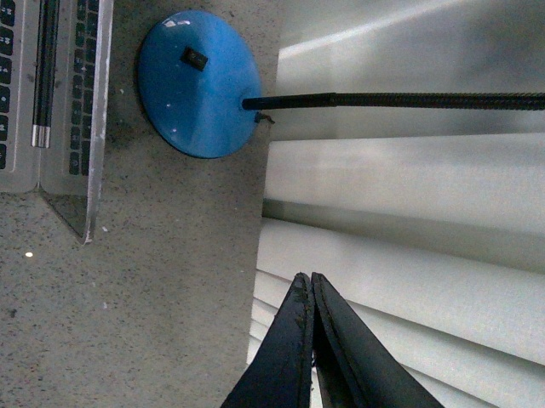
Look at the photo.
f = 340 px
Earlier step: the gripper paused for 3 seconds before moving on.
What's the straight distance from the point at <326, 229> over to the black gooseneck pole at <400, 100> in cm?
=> 18.4
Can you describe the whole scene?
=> A round, shiny blue base with a black pole attached sits on a speckled grey surface, with part of a silver device with dark keys to its left. White horizontal slats and a pale panel fill the right side. Black gripper fingers reach in from the bottom.
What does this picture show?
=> A speckled grey surface holds a round blue base with a black pole and part of a silver device with dark keys, beside white horizontal slats.
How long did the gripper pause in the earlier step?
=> 3 seconds
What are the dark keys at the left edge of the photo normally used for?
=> Typing
